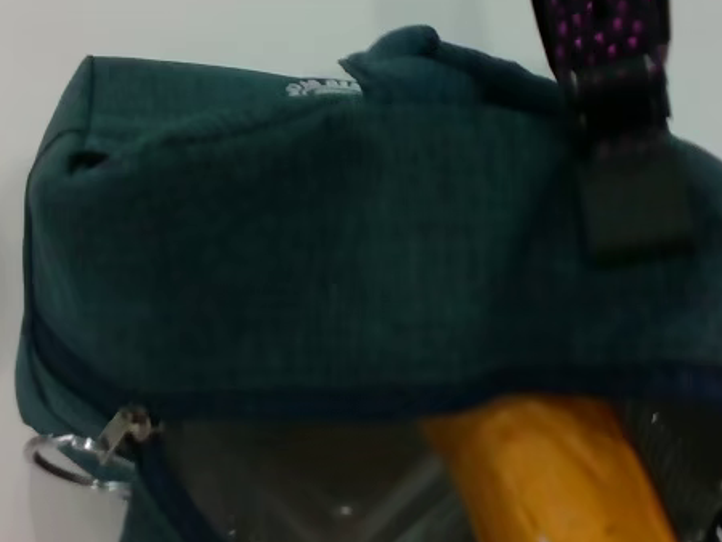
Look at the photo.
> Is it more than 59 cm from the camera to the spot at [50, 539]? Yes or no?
No.
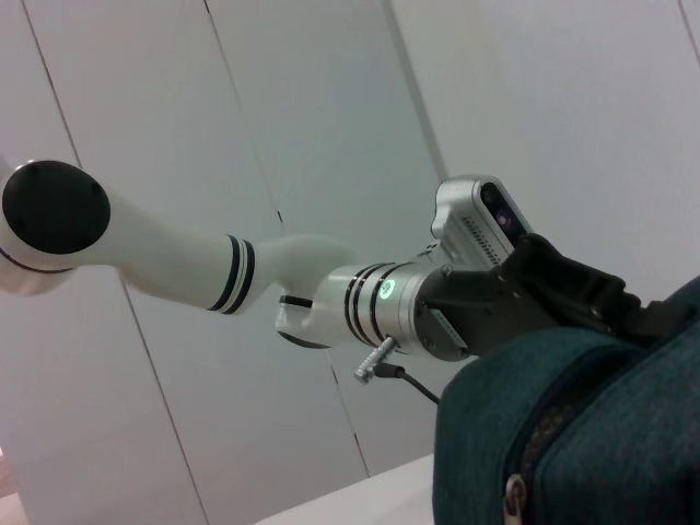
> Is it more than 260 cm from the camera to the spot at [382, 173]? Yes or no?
No.
